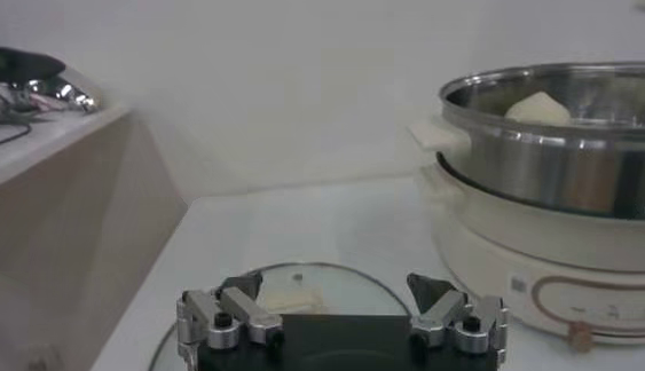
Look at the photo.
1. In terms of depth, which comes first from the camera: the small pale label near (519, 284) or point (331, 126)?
the small pale label near (519, 284)
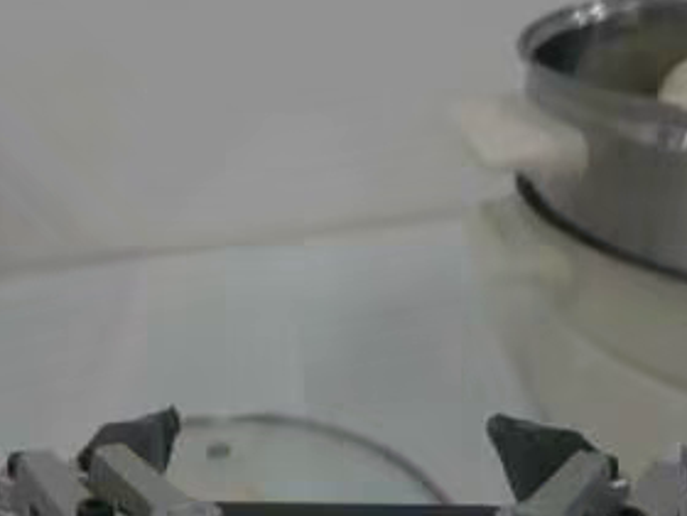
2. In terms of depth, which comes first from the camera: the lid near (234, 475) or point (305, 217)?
the lid near (234, 475)
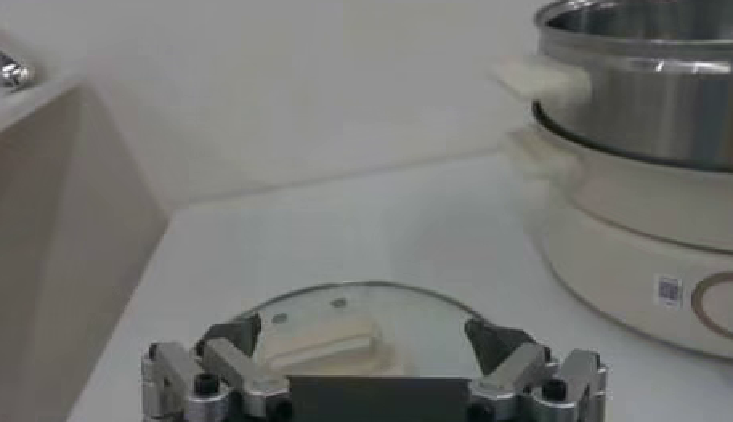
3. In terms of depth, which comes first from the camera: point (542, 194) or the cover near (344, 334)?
the cover near (344, 334)
